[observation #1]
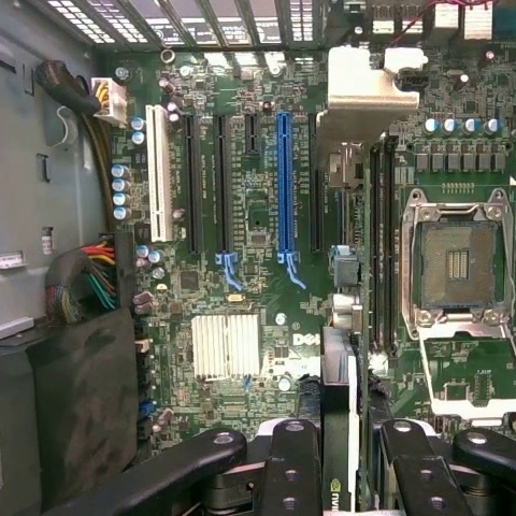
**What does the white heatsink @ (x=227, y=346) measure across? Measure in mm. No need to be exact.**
My estimate is 45 mm.

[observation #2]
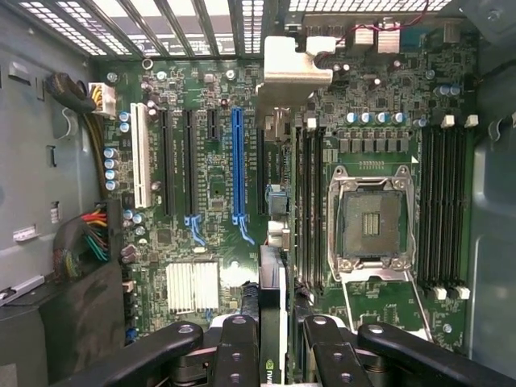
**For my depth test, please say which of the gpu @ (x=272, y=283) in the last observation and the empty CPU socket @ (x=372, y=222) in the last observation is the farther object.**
I'd go with the empty CPU socket.

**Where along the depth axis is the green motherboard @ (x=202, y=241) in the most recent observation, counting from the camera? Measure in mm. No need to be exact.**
Approximately 267 mm.

